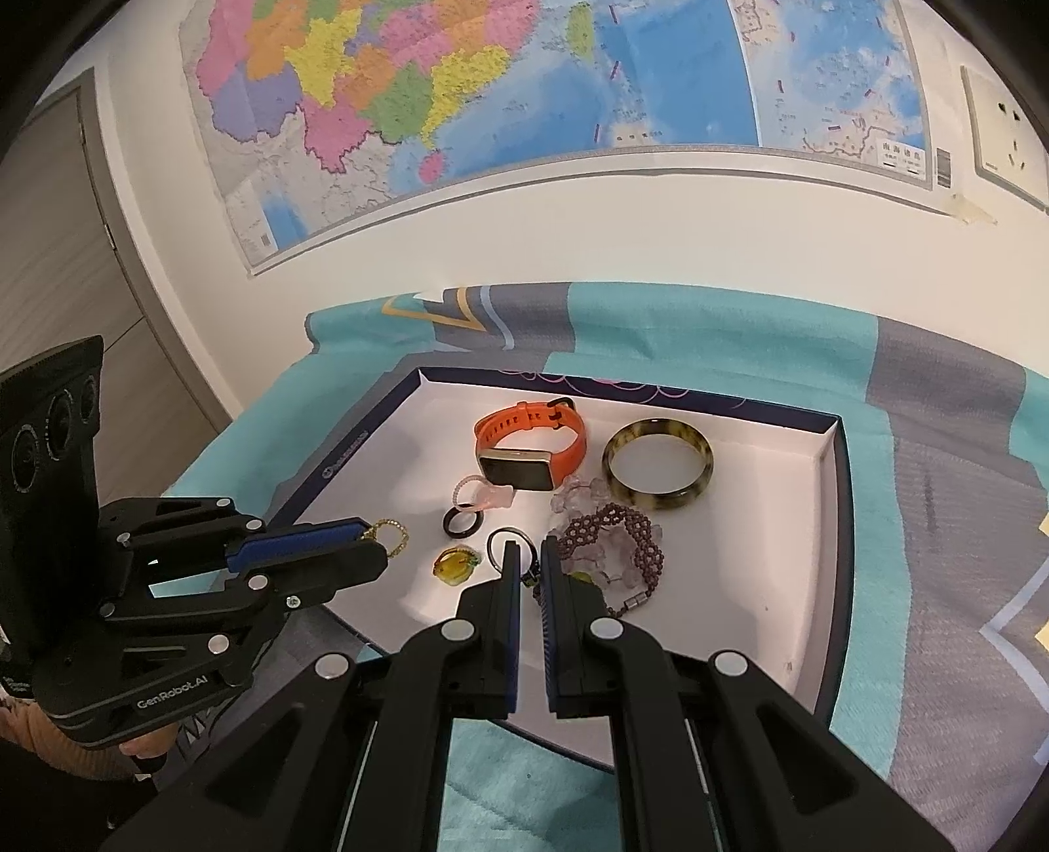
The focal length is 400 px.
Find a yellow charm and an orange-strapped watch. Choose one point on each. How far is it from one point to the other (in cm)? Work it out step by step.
Yellow charm: at (457, 563), depth ≈ 19.0 cm
Orange-strapped watch: at (522, 468), depth ≈ 21.4 cm
Offset across the image ≈ 5.6 cm
Depth offset = 21.4 - 19.0 = 2.4 cm
Distance = √(offset across the image² + depth offset²) = √(5.6² + 2.4²) = 6.1 cm
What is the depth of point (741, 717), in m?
0.05
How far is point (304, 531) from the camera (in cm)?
13.4
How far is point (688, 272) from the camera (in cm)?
26.9
